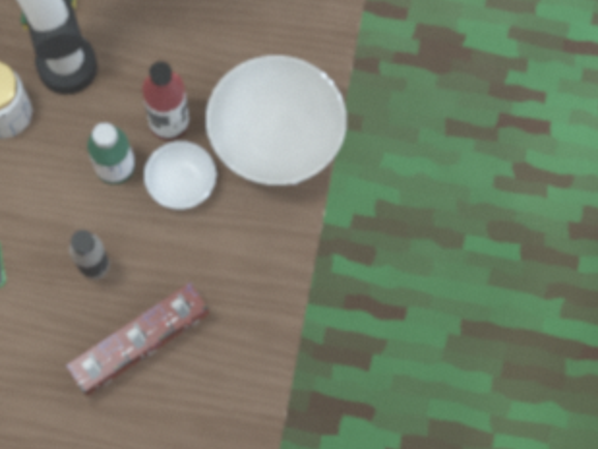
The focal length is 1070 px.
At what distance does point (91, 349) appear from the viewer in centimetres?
138.8

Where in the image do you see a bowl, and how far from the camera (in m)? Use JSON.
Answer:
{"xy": [180, 175], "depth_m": 1.502}

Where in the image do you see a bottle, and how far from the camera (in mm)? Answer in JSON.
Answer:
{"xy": [111, 153], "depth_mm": 1409}

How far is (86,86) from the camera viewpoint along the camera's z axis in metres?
1.530

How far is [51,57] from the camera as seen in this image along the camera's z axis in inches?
56.18

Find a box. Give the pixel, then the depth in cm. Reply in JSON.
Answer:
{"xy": [138, 339], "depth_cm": 139.5}

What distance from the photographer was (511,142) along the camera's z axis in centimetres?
241.0

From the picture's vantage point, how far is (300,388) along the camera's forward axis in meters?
2.220

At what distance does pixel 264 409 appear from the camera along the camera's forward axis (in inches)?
55.57

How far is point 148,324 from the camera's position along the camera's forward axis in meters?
1.402
